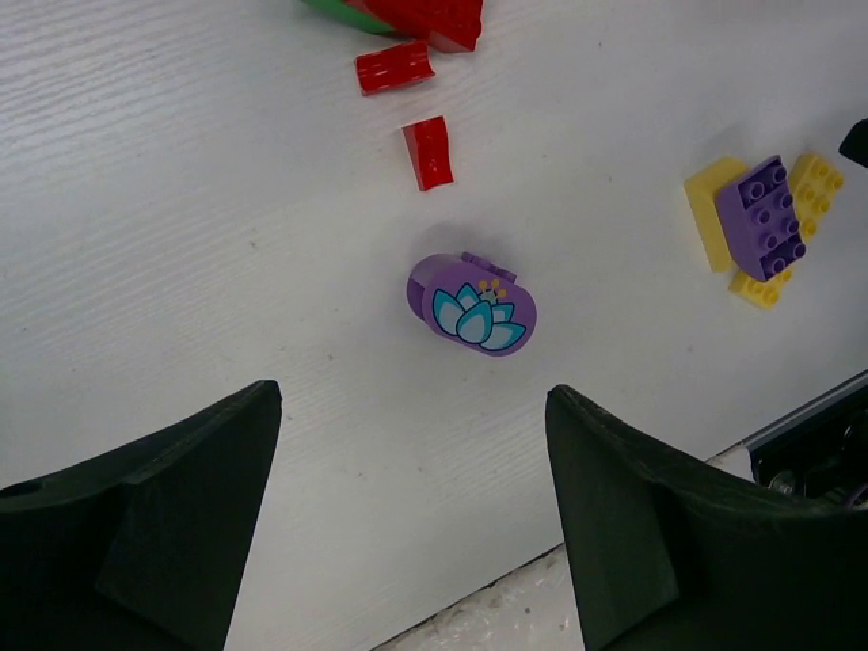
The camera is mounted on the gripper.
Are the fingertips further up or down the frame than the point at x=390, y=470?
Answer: Up.
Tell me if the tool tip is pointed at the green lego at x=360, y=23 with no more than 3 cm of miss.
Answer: Nope.
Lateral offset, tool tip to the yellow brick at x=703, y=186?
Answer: Right by 16.2 cm.
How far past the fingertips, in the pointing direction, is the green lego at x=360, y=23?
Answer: 16.5 cm.
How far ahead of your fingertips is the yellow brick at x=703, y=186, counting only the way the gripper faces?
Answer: 17.6 cm.
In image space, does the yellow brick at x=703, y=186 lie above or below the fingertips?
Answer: Above.
